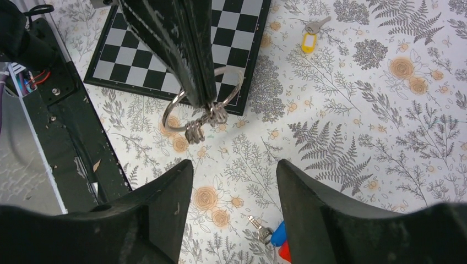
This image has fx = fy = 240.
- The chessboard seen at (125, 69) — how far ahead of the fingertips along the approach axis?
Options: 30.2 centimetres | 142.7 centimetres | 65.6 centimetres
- 30.2 centimetres
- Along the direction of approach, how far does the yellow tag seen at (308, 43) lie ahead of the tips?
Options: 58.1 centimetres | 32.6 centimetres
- 32.6 centimetres
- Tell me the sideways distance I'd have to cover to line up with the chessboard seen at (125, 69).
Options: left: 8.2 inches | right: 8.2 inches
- left: 8.2 inches
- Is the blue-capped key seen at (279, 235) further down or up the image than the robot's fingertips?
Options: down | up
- down
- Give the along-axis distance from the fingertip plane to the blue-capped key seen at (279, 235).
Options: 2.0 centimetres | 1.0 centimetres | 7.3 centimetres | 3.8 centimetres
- 3.8 centimetres
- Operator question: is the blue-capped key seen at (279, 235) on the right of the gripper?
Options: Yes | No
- Yes
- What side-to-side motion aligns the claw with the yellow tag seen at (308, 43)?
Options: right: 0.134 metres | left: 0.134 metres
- right: 0.134 metres
